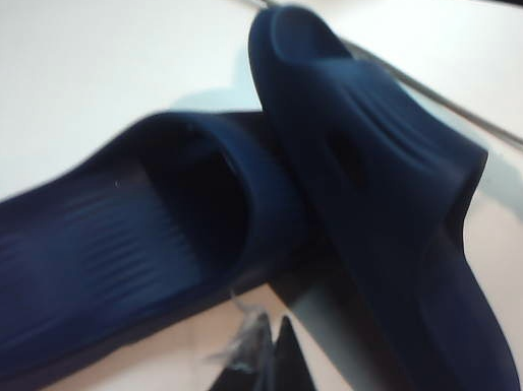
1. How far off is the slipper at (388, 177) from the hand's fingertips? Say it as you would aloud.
fourteen centimetres
